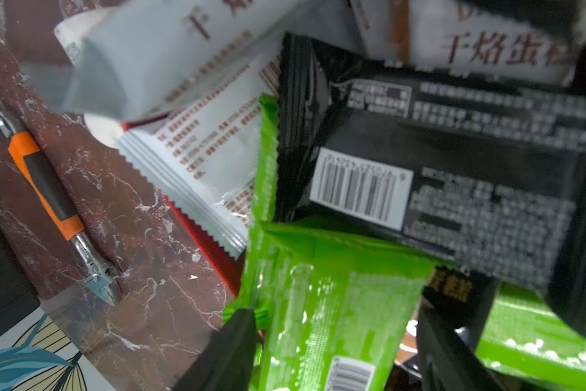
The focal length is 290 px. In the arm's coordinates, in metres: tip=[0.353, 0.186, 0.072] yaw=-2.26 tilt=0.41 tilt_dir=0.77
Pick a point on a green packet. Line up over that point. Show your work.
Green packet: pixel (321, 305)
Where the gripper would land: (336, 322)
Gap right in the image ≈ -0.002 m
Gap up in the image ≈ 0.013 m
Image right, in the arm's axes = (cos(yaw), sin(yaw)) = (cos(-2.26), sin(-2.26)) = (-0.636, -0.772)
Image up, in the arm's axes = (-sin(yaw), cos(yaw)) = (0.772, -0.636)
Move = gap right · image right + gap up · image up = -0.002 · (-0.636, -0.772) + 0.013 · (0.772, -0.636) = (0.011, -0.007) m
New position = tip + move = (0.353, 0.186) + (0.011, -0.007) = (0.364, 0.179) m
Distance to move = √(0.011² + (-0.007)²) = 0.013 m
Lined up already (within 0.02 m)? 0.013 < 0.02, so yes
